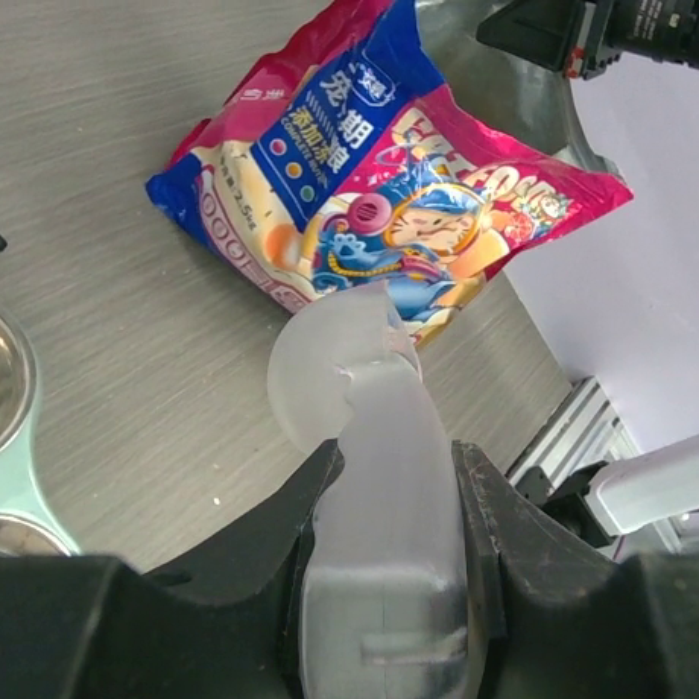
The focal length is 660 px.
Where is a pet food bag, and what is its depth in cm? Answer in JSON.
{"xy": [347, 186], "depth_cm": 46.0}
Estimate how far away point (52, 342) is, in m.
0.505
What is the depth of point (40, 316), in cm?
50.4
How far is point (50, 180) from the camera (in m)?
0.540
